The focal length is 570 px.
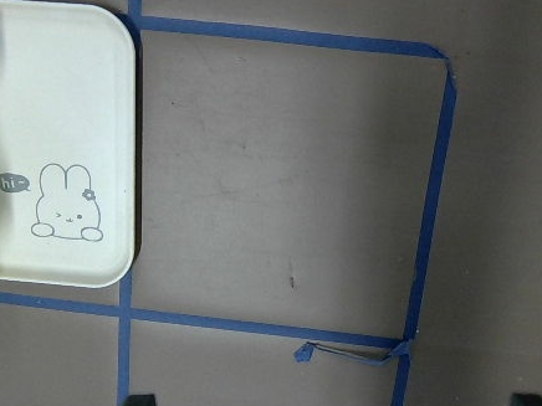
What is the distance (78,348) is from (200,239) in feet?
0.492

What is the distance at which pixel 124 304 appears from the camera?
490mm

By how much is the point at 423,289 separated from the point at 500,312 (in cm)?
6.5

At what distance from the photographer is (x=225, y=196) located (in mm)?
457

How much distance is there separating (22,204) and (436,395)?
1.240 ft

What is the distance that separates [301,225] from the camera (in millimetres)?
457

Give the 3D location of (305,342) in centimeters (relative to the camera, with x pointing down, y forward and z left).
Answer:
(11.7, 48.3, -2.9)

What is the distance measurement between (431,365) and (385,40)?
10.54 inches

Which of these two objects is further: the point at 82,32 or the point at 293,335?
the point at 293,335

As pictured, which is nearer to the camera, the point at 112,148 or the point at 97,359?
the point at 112,148

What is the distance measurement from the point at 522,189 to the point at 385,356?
17.6cm

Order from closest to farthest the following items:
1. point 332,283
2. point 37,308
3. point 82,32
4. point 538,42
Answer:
point 538,42, point 82,32, point 332,283, point 37,308

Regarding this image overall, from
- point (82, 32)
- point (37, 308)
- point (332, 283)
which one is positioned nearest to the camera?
point (82, 32)

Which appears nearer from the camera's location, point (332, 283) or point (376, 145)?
point (376, 145)

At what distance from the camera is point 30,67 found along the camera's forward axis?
1.456 feet

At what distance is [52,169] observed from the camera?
1.521 feet

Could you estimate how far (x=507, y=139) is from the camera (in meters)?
0.424

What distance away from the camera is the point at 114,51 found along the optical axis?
43.4cm

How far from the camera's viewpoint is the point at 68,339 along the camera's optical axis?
504 mm

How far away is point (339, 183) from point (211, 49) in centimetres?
14.0

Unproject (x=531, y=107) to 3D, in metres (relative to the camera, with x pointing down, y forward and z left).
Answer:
(-0.071, 0.416, -0.192)

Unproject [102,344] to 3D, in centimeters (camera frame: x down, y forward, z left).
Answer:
(12.2, 50.2, 14.4)

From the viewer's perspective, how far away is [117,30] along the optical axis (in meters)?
0.429
